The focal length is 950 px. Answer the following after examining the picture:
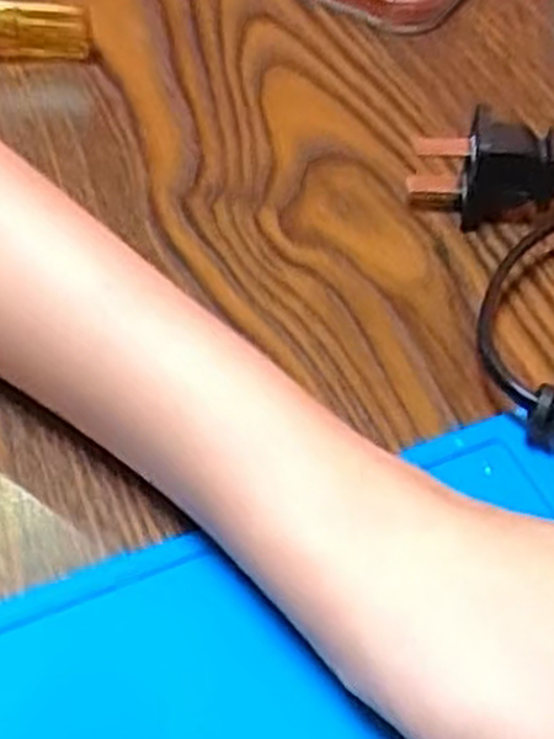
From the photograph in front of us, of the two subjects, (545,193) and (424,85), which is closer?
(545,193)

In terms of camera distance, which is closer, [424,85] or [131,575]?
[131,575]

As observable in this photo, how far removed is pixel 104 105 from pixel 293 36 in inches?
2.79

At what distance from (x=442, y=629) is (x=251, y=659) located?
0.188ft

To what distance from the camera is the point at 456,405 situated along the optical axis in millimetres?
246

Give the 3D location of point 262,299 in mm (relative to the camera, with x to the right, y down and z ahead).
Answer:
(-4, -18, 261)

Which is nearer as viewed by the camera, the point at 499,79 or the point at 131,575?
the point at 131,575

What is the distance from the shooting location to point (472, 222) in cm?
28.0

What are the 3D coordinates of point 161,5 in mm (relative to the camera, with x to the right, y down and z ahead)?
(-41, -123, 341)

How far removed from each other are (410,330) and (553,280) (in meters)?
0.04

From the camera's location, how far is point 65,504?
0.714 ft

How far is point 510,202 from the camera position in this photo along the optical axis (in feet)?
0.91

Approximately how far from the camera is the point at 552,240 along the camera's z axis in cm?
27.6

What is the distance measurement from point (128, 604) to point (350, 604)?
0.202 feet

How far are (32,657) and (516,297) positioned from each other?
157mm

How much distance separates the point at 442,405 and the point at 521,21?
160mm

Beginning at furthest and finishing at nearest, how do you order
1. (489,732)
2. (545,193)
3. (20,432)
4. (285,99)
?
1. (285,99)
2. (545,193)
3. (20,432)
4. (489,732)

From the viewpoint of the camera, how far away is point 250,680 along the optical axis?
0.20 metres

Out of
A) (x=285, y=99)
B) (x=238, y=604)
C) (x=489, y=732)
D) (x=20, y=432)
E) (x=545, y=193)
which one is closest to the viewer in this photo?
(x=489, y=732)

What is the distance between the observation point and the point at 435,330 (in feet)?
0.85

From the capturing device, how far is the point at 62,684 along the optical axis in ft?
0.63

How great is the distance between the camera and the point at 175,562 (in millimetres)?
207

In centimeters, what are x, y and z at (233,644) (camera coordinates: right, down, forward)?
(-0.9, 5.9, 19.8)
